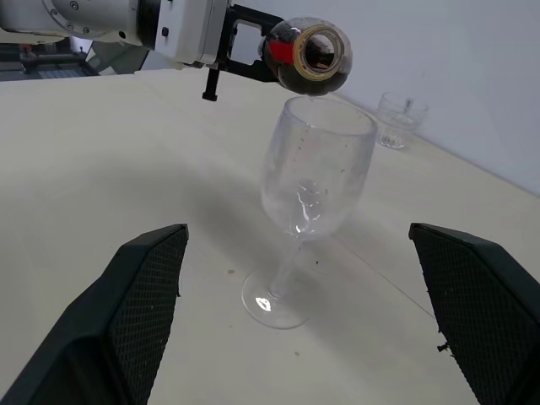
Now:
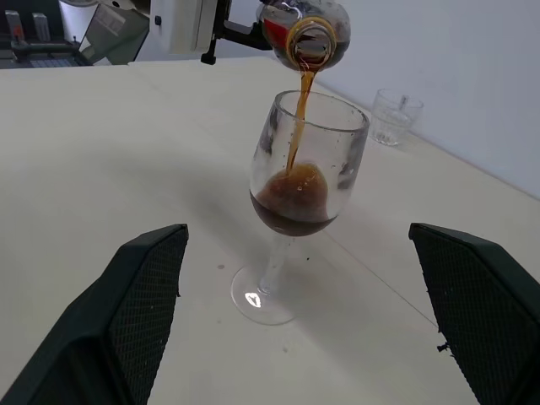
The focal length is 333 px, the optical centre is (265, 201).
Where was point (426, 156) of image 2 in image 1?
[432, 159]
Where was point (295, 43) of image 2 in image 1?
moved
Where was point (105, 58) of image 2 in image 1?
[109, 67]
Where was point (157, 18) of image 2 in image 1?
[164, 29]
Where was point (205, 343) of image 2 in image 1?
[217, 348]
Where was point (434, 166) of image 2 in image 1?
[440, 169]
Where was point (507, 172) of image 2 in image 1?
[514, 173]
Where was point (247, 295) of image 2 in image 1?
[258, 300]
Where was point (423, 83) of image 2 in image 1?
[428, 86]
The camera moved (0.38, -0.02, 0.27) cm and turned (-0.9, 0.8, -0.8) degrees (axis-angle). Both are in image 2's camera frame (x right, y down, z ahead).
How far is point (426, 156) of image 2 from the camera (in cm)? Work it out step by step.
In image 1: (432, 159)
Lens distortion: small
Corrected for the turn = (432, 159) rotated by (0.9, -0.8, 0.8) degrees = (427, 156)
Shift in x = 427 - 426 = 1 px, too small to triangulate
Depth ≈ 57.6 cm
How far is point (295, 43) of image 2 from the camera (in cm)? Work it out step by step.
In image 1: it moved, so can't triangulate
Depth ≈ 18.7 cm
